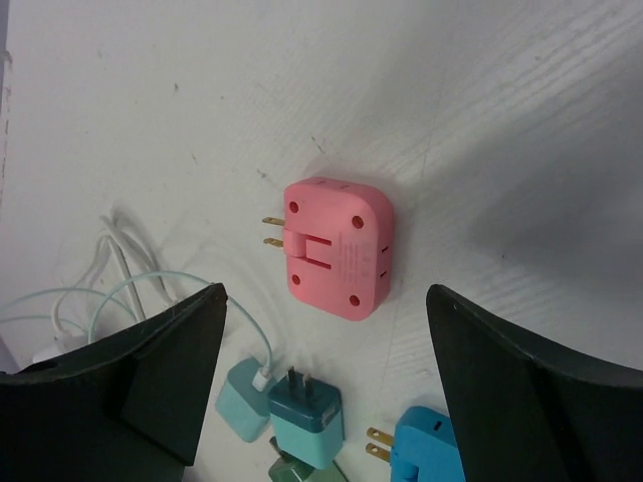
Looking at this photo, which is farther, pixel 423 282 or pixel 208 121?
pixel 208 121

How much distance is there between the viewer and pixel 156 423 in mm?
90

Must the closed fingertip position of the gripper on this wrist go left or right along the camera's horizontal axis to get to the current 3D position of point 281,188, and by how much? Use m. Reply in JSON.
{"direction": "left", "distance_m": 0.024}

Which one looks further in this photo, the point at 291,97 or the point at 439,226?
the point at 291,97

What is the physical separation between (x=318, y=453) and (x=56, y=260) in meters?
0.392

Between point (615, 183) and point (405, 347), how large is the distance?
4.55 inches

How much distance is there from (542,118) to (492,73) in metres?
0.023

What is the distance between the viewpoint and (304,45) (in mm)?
176

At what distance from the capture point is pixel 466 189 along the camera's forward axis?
0.512 feet

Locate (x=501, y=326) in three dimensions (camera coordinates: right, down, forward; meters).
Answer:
(0.044, 0.020, 0.100)

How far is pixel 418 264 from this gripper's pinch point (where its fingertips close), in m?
0.053

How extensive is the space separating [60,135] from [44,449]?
0.366 metres

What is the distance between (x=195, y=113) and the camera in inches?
9.15

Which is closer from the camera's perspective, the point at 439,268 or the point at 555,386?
the point at 555,386

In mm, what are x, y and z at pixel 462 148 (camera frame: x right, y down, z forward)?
(51, -38, 152)

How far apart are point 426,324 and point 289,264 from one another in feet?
0.244

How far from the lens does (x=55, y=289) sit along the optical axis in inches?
18.80

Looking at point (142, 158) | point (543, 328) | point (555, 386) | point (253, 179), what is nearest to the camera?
point (555, 386)

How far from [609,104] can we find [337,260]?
0.384ft

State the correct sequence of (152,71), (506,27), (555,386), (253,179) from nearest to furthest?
(555,386) → (506,27) → (253,179) → (152,71)

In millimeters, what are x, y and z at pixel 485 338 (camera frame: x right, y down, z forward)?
(37, 22, 94)

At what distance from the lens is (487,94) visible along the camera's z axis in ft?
0.462

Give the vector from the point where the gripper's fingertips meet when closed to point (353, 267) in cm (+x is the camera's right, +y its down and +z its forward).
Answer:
(1.2, -0.9, 3.2)

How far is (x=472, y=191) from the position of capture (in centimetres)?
15.5

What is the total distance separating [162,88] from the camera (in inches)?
9.53

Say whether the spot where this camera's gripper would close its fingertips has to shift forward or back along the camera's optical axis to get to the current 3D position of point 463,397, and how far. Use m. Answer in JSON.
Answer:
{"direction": "back", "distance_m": 0.040}

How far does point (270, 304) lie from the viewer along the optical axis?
0.821ft
